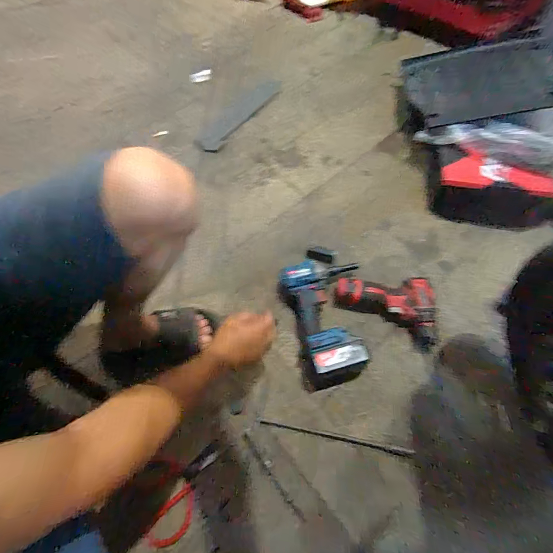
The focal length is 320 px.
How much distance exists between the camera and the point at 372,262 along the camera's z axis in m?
0.763

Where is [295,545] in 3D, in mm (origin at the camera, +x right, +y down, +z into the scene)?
(30, 427, 501)

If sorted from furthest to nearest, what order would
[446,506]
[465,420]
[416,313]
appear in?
[416,313] → [465,420] → [446,506]

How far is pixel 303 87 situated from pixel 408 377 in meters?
1.000

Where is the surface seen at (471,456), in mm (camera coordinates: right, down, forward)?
(327, 303, 530)

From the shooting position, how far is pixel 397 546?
1.597ft

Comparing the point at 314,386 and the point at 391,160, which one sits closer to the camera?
the point at 314,386

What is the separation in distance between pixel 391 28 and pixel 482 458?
150.5 cm

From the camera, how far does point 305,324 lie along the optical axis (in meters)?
0.667

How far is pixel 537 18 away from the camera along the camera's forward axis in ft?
3.631

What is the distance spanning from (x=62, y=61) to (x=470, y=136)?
4.519ft

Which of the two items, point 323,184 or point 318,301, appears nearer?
point 318,301

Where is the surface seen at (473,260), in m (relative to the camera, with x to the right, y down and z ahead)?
(0.463, -0.037, 0.741)

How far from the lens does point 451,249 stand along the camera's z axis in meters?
0.756

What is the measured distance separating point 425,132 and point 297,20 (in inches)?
36.42

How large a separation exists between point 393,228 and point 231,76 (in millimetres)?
911

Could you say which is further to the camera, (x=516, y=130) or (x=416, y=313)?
(x=516, y=130)

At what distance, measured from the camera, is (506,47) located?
0.910 meters

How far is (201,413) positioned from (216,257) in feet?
1.197

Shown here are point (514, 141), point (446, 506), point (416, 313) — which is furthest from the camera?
point (514, 141)

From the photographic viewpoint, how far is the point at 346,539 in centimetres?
50.0

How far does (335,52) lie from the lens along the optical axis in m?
1.176

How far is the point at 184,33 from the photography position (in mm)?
1267
